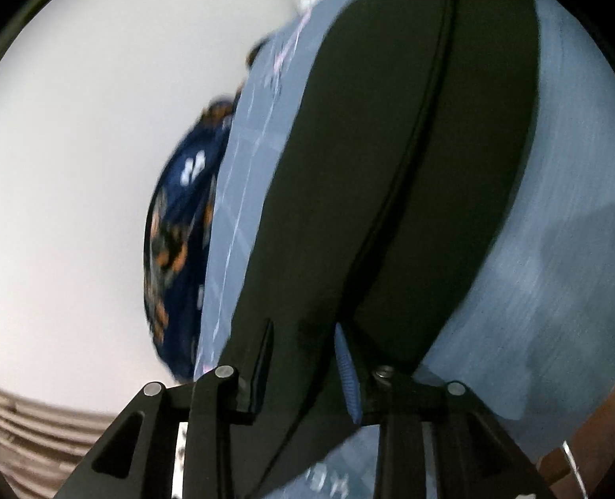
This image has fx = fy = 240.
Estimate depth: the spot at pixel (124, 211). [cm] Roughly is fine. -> about 51 centimeters
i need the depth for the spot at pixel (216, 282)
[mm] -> about 382 millimeters
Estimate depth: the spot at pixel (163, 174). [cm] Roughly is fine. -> about 50 centimeters
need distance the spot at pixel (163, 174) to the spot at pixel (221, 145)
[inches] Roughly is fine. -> about 7 inches
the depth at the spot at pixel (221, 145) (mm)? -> about 450 millimeters
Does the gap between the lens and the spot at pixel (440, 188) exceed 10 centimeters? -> no
